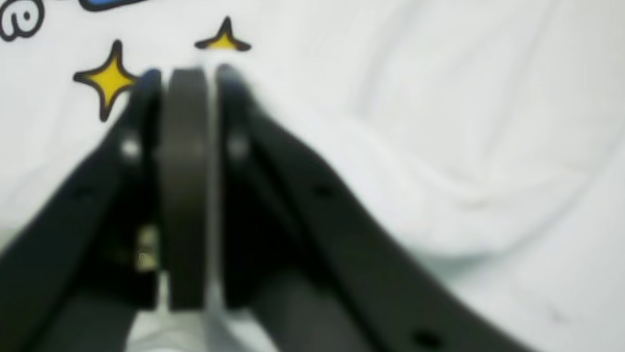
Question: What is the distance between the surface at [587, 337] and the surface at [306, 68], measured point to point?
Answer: 12.9 centimetres

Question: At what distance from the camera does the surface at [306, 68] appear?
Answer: 21.8 centimetres

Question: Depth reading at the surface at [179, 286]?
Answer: 9.8 centimetres

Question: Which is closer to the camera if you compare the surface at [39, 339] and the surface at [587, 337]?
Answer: the surface at [39, 339]

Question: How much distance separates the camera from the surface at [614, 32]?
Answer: 21.1 centimetres

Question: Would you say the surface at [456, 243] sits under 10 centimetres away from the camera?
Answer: no

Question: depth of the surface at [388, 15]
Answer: 21.7 centimetres

